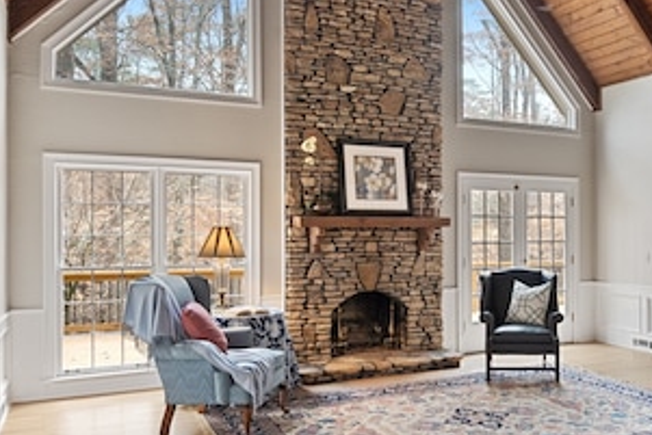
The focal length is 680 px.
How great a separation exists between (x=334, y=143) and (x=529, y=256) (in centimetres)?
280

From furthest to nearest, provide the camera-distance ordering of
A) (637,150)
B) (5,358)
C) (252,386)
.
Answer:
(637,150), (5,358), (252,386)

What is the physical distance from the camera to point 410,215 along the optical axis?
7.06m

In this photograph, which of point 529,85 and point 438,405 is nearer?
point 438,405

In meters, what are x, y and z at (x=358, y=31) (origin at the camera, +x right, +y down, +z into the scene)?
(0.35, -1.91, 6.96)

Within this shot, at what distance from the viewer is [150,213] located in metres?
6.45

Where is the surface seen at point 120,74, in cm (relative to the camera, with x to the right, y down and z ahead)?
(-180, -130, 648)

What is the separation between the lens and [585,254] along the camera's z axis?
813 centimetres

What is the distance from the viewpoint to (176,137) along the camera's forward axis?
6.52 metres

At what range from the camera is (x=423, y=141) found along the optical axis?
7.19 meters

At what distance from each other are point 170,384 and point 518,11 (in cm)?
560

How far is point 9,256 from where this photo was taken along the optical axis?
6.09m

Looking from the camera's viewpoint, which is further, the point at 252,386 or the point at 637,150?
the point at 637,150

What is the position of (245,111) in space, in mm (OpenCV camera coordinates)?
(-730, -1030, 6736)

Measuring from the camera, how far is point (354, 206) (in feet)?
22.4

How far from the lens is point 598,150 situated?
319 inches

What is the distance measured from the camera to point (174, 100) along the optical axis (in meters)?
6.51

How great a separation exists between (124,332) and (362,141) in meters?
2.80

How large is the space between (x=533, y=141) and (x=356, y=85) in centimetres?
237

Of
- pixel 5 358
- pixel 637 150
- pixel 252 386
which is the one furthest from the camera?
pixel 637 150

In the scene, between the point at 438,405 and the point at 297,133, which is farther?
the point at 297,133

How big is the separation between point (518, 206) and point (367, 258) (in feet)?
6.76

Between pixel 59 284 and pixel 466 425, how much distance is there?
363 cm
